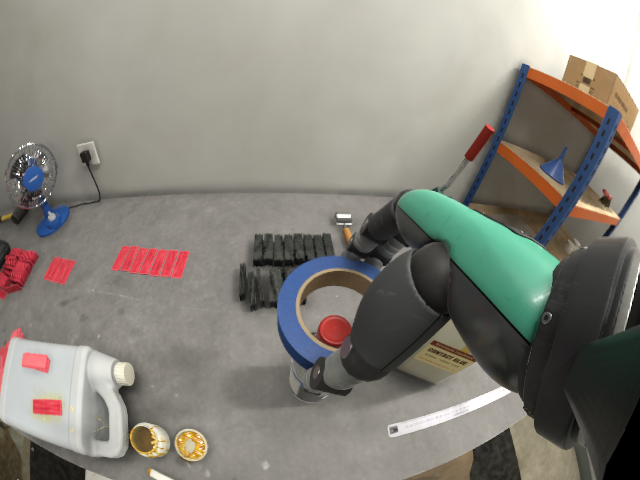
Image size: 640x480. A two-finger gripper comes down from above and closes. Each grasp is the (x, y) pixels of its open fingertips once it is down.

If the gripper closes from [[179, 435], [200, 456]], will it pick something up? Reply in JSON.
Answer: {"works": false, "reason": "too_narrow"}

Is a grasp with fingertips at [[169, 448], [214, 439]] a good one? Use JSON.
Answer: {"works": false, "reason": "blocked"}

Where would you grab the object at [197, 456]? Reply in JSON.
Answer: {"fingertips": [[176, 429], [208, 459]]}

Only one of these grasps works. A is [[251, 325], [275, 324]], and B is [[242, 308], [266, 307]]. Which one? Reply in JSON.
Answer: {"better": "B", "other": "misses"}

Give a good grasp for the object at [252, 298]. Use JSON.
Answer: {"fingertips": [[241, 311], [265, 298]]}

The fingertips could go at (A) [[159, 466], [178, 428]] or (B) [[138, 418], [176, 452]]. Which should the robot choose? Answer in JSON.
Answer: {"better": "B", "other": "slips"}

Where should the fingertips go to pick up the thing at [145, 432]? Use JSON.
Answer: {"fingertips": [[151, 418], [154, 462]]}

